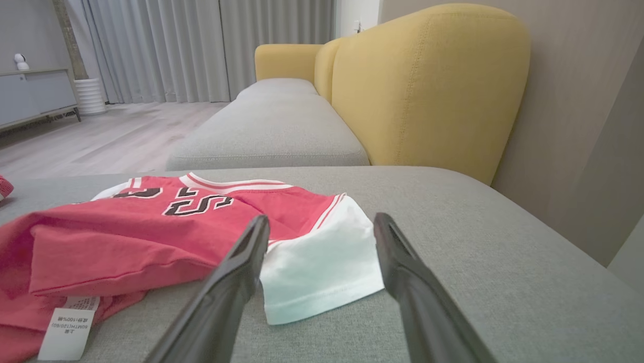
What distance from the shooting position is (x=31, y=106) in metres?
2.012

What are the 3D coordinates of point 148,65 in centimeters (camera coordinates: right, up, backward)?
(-222.4, 148.1, -334.3)

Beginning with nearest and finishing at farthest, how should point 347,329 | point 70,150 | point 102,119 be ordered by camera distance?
point 347,329 → point 70,150 → point 102,119

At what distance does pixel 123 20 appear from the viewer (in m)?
3.103

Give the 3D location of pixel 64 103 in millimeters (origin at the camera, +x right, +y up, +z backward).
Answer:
(-2417, 739, -2368)

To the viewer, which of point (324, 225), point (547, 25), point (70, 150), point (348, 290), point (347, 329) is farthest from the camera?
point (70, 150)

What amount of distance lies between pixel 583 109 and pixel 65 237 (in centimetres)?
79.5

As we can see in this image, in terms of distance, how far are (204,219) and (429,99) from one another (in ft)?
1.777

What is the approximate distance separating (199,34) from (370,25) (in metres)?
2.449

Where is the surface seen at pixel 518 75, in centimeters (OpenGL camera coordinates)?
(43.6, 23.5, -58.7)

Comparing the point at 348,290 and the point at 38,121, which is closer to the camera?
the point at 348,290

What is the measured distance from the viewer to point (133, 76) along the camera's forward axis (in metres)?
3.384

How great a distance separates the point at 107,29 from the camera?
311.8cm

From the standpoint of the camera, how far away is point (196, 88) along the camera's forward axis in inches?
139.68

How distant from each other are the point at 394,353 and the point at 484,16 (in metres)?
0.663

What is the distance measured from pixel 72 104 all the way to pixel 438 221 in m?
3.442

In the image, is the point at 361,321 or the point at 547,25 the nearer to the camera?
the point at 361,321

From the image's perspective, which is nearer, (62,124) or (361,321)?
(361,321)

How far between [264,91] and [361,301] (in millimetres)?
1645

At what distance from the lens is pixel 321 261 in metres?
0.227

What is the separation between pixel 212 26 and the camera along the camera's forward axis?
10.769 ft

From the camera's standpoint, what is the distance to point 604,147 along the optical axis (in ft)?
1.584

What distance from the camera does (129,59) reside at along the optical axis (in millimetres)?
3298
